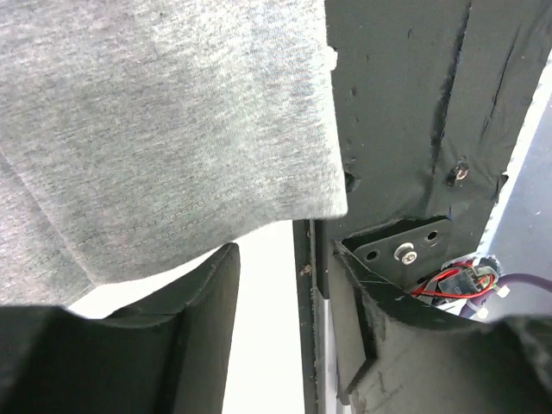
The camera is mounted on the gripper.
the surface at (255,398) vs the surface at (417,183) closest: The surface at (417,183).
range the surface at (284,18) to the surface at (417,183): 11.1 centimeters.
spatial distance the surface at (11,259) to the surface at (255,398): 20.3 centimeters.
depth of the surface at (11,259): 13.0 centimeters.
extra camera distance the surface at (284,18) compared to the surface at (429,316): 3.5 centimeters.
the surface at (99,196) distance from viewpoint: 11.9 centimeters.
